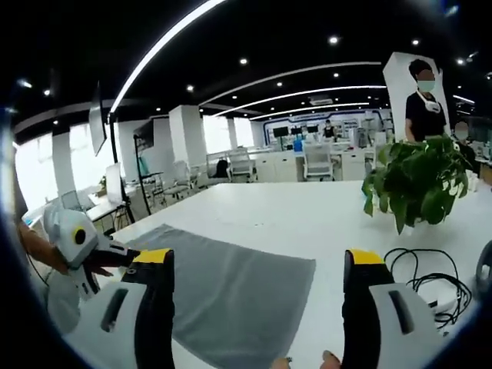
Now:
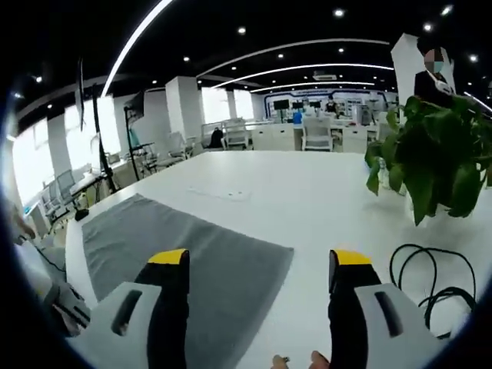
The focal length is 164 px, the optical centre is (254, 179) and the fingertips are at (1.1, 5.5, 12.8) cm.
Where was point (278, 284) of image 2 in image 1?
[307, 289]
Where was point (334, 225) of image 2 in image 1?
[341, 242]
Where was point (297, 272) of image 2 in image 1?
[320, 280]
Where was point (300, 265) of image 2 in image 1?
[321, 274]
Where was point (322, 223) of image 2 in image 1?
[332, 241]
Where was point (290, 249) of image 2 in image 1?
[312, 260]
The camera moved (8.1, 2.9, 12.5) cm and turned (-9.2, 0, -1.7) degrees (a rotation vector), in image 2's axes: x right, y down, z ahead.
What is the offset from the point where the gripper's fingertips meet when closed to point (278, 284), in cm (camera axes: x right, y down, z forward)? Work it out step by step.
Match in image 1: (307, 289)
Lens distortion: too large to triangulate
Depth by eye ≈ 20.9 cm
Right of the camera ≈ 3.7 cm
Down from the camera ≈ 15.9 cm
From the fingertips = (right, down, depth) − fingertips = (3.7, 15.9, 20.9) − (1.1, 5.5, 12.8) = (2.6, 10.4, 8.1) cm
Is that point where the fingertips would close? no
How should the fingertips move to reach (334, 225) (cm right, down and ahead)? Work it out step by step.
Match in image 1: (341, 242)
Lens distortion: too large to triangulate
Depth by eye ≈ 31.0 cm
Right of the camera ≈ 17.3 cm
Down from the camera ≈ 9.9 cm
From the fingertips = (right, down, depth) − fingertips = (17.3, 9.9, 31.0) − (1.1, 5.5, 12.8) = (16.2, 4.4, 18.2) cm
Is that point where the fingertips would close? no
